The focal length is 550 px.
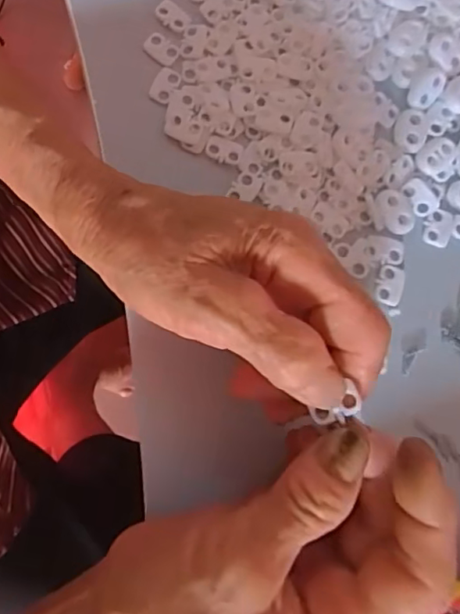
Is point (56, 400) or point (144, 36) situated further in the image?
point (56, 400)

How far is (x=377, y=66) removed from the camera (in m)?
0.273

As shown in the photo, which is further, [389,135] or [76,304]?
[76,304]

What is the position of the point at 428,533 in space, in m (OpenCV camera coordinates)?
(0.057, 0.065, 0.199)

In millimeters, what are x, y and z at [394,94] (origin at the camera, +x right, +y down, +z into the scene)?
(80, -109, 282)

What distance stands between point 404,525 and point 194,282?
10.0cm

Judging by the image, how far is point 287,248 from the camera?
19.6 centimetres

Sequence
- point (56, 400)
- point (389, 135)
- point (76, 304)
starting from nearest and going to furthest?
point (389, 135) < point (76, 304) < point (56, 400)

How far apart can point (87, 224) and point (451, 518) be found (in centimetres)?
15.0

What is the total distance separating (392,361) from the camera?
28.2cm

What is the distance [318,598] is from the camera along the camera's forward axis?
0.699 feet

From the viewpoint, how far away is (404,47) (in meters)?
0.274

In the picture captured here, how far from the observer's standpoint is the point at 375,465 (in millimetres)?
219

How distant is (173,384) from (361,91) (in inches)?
6.66

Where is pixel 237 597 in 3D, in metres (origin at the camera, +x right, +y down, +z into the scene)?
(-0.001, 0.086, 0.191)

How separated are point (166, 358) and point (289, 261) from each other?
0.100m

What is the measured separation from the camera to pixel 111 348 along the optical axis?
0.858 m

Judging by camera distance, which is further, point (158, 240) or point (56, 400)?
point (56, 400)

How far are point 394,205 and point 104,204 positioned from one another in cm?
14.9

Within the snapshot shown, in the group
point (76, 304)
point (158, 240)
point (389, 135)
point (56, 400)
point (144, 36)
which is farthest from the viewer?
point (56, 400)

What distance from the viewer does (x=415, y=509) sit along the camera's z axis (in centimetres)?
20.0

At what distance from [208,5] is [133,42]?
0.143 ft

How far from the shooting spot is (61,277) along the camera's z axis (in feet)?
1.596
